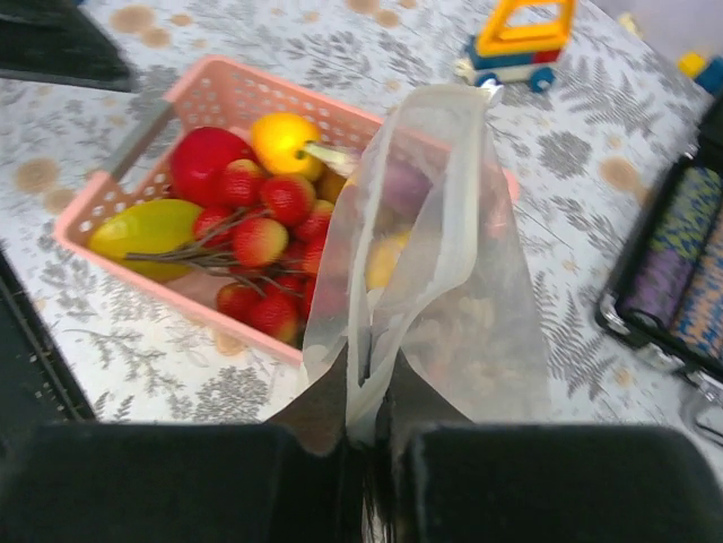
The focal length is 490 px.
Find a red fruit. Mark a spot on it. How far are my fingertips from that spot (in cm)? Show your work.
Where the fingertips would meet: pixel (372, 337), depth ~ 14.9 cm
Red fruit: pixel (288, 197), depth ~ 35.9 cm
Forward = object depth - fingertip depth = 35.9 - 14.9 = 21.0 cm
Right of the fingertips ~ -6.3 cm
Down from the fingertips ~ -7.7 cm
Distance = sqrt(forward**2 + right**2 + down**2) = sqrt(21.0**2 + (-6.3)**2 + (-7.7)**2) = 23.2 cm
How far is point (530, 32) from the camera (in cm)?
48.1
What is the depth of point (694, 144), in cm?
47.2
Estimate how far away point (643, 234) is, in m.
0.44
